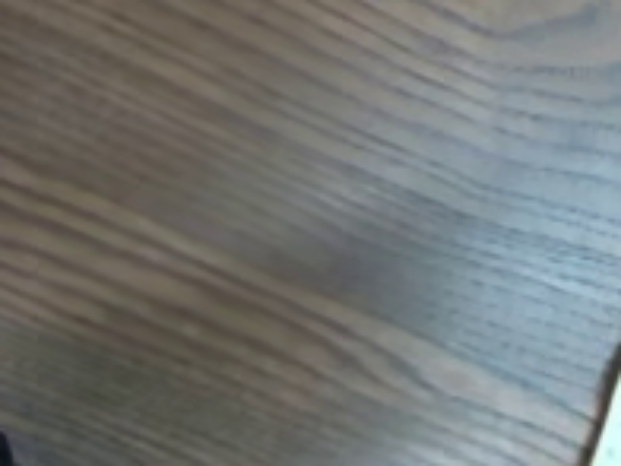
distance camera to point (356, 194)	326 mm
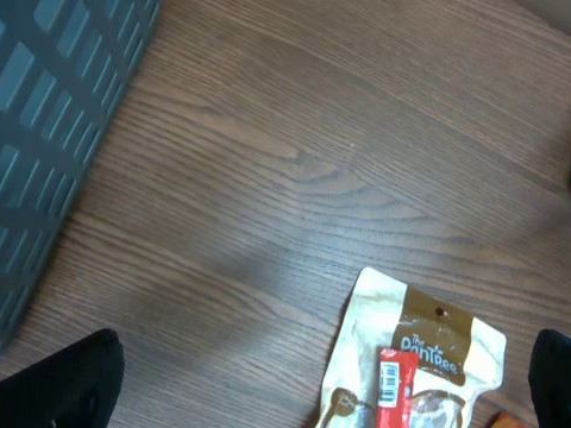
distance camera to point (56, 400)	77 mm
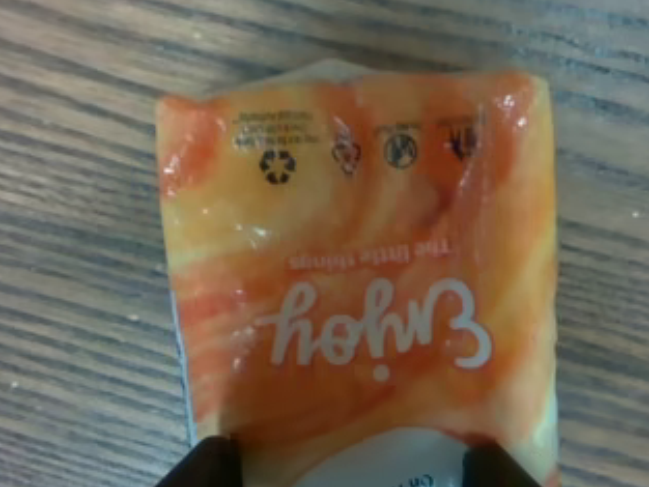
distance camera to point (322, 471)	91 mm
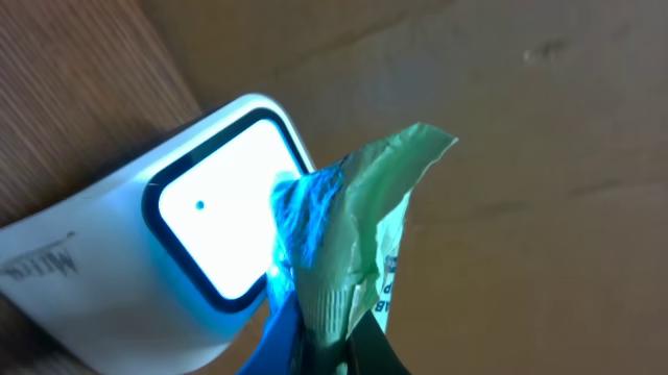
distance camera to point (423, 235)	267 mm
